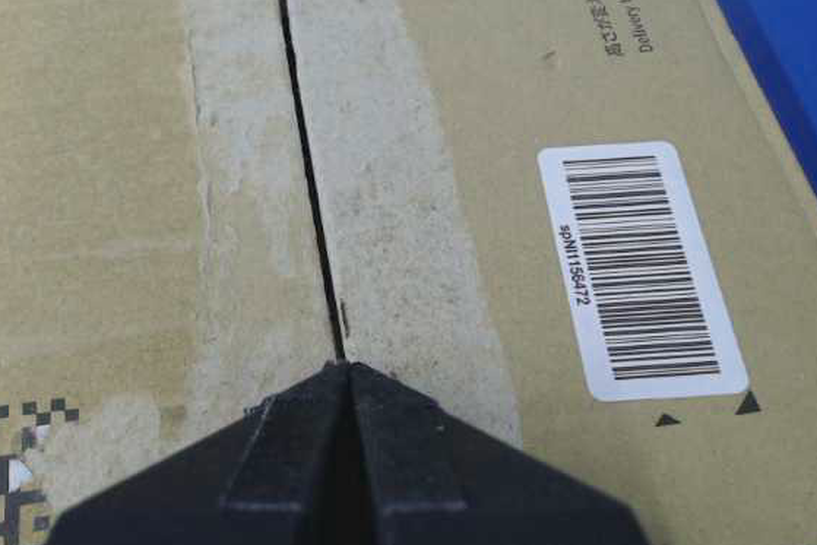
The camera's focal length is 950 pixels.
Edge to edge, the smooth white barcode label spans 29 millimeters.
The camera's distance to the smooth white barcode label comes out to 181 millimeters.
